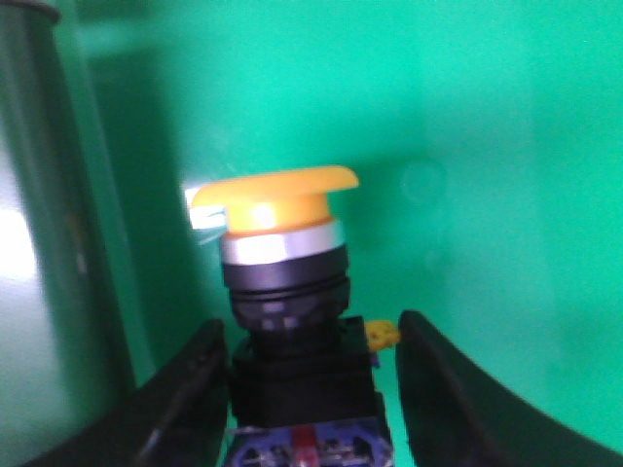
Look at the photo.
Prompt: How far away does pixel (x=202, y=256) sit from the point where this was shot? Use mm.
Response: ~158 millimetres.

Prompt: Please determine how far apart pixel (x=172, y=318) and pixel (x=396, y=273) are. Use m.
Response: ~0.077 metres.

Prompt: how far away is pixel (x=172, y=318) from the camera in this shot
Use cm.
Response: ~15.7 centimetres.

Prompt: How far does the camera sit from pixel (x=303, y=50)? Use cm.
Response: ~15.8 centimetres.

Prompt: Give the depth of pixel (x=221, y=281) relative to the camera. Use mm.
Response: ~159 millimetres.

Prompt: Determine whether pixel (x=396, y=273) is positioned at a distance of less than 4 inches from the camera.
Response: No.

